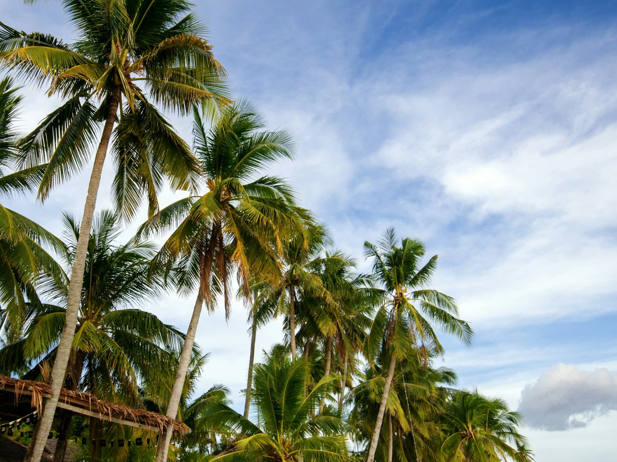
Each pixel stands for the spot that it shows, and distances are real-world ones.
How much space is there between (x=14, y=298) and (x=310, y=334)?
15868 millimetres

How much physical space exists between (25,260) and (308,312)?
14835mm

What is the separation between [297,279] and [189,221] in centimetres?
1085

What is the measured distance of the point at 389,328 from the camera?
2360cm

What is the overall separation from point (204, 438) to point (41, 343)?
12.8m

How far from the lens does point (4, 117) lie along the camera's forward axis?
1332 centimetres

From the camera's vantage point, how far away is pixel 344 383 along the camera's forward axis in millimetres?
29132

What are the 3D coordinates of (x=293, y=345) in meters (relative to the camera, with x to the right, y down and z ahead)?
(-0.67, 4.72, 23.18)

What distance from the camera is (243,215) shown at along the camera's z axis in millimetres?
14393

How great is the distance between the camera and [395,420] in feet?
97.4

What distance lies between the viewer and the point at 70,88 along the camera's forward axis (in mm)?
11983

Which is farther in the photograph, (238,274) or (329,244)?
(329,244)

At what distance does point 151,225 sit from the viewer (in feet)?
48.2

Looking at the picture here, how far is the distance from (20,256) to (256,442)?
691 centimetres

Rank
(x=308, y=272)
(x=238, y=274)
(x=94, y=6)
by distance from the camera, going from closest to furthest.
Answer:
1. (x=94, y=6)
2. (x=238, y=274)
3. (x=308, y=272)

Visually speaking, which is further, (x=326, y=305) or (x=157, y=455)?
(x=326, y=305)

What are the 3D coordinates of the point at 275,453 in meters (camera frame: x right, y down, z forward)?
(-0.81, 5.32, 13.41)

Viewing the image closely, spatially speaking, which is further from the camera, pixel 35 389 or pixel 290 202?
pixel 290 202

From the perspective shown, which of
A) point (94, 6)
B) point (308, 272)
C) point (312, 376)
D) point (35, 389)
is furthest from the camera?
point (312, 376)

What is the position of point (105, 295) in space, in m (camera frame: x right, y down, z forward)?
(-5.82, 1.86, 15.55)

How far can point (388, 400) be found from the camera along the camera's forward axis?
2444 centimetres

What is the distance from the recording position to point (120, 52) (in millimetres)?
11491

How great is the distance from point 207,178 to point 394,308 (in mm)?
11623
